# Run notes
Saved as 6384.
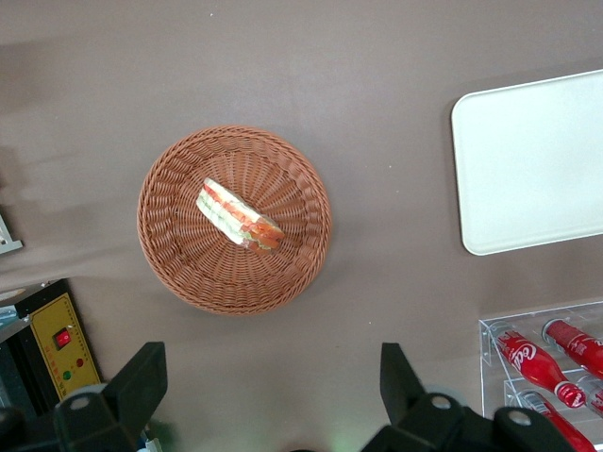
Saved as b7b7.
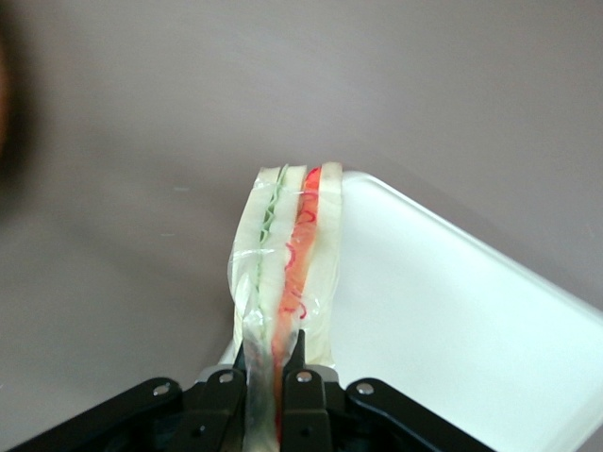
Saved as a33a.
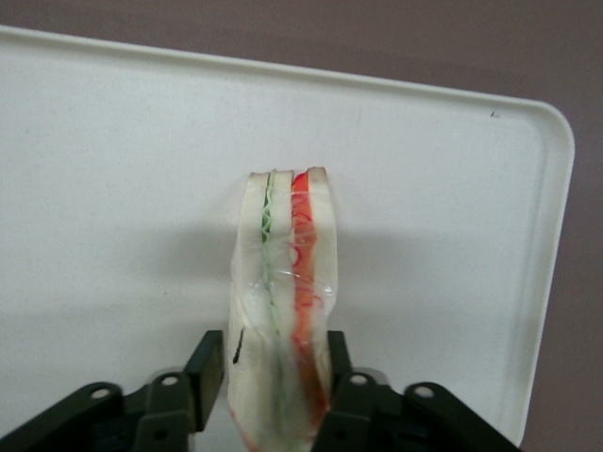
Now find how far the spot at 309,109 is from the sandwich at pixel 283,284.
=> My estimate is 11.1 cm.
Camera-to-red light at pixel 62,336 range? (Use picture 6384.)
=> 57.8 cm or so.
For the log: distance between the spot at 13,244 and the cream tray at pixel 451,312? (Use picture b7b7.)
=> approx 39.9 cm
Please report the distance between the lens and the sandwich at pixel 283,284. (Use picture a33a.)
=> 15.8 cm from the camera.
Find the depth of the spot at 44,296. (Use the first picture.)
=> The depth is 56.5 cm.
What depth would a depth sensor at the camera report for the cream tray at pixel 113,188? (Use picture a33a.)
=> I'd say 20.5 cm.
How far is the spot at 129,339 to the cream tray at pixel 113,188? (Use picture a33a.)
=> ~9.0 cm
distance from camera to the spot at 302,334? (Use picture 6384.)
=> 65.0 cm, roughly.
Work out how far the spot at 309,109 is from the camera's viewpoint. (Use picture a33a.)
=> 21.7 cm from the camera.
